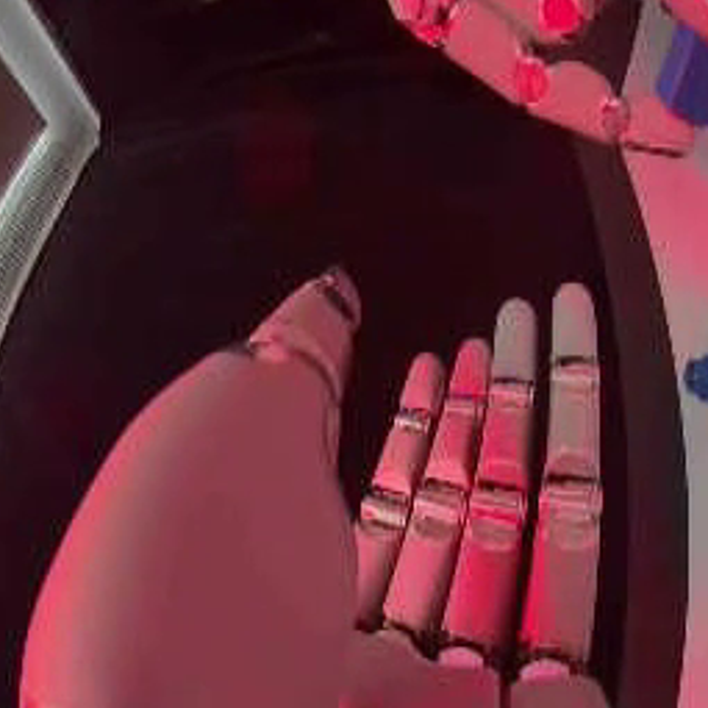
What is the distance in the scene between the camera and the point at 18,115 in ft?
2.891

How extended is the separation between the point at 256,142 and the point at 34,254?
0.836 m

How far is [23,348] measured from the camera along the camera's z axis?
32.46 inches

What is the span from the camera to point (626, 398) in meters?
0.287

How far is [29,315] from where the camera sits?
0.882 meters

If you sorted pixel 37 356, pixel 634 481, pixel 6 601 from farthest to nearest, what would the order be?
1. pixel 37 356
2. pixel 6 601
3. pixel 634 481

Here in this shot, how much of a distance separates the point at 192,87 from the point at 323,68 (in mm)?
550

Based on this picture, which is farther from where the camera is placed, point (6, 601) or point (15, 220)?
point (15, 220)

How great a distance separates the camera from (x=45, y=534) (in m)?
0.579

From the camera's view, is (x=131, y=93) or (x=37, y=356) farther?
(x=131, y=93)

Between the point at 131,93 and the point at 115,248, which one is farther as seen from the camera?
the point at 131,93

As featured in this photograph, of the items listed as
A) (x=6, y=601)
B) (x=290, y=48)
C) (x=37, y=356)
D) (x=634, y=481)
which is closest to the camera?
(x=634, y=481)

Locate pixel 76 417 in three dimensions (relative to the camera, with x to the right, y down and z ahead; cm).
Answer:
(-62.6, 10.3, 69.1)

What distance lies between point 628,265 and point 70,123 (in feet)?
5.567

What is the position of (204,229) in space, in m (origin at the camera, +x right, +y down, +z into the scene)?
(-0.364, -0.256, 0.866)

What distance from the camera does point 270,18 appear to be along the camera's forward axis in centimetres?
112.7

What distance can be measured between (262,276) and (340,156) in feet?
1.075

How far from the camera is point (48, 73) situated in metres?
0.935

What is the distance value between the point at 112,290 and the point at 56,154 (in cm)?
71.9

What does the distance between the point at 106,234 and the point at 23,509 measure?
0.675m

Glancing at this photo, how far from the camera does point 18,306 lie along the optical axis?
0.913 meters

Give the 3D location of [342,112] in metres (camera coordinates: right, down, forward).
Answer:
(-0.018, -0.538, 0.975)

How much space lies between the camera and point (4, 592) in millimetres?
526
